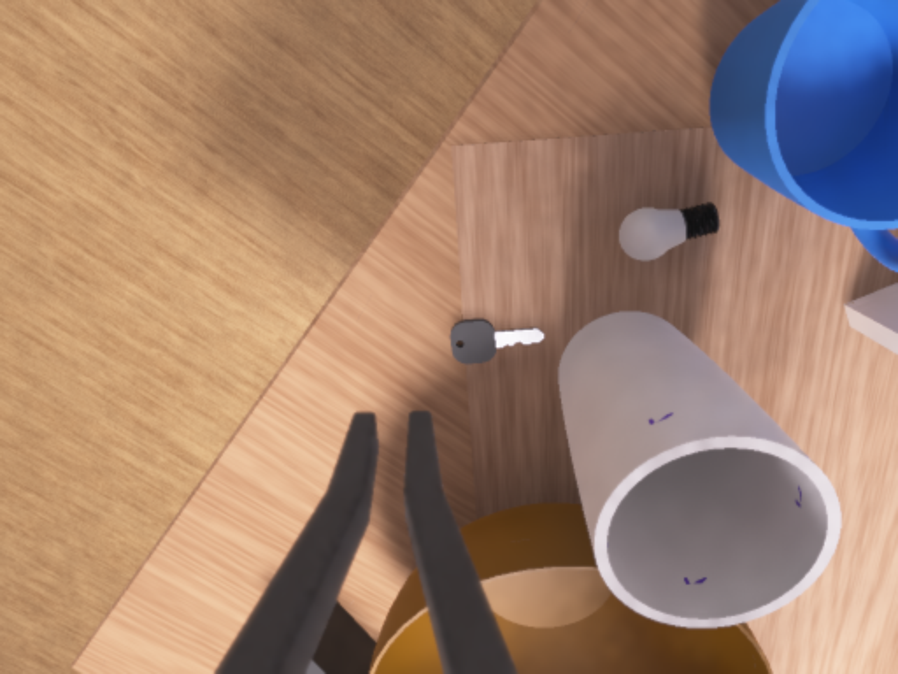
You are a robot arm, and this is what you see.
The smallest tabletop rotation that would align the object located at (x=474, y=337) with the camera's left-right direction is 7°.
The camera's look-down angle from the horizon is 68°.
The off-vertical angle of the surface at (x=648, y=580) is 0°.
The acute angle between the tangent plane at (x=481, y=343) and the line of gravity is 90°.
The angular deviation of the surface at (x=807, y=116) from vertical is 90°.
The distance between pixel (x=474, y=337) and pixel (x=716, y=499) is 125 mm.
